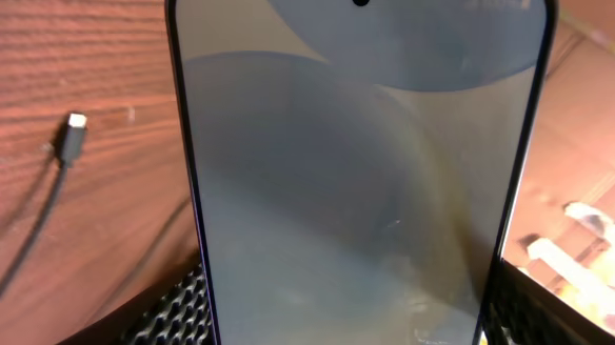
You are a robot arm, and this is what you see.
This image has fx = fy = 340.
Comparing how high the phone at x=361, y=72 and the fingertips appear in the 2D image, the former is higher.
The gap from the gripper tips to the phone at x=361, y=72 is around 5.7 centimeters.
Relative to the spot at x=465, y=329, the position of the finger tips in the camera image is higher.
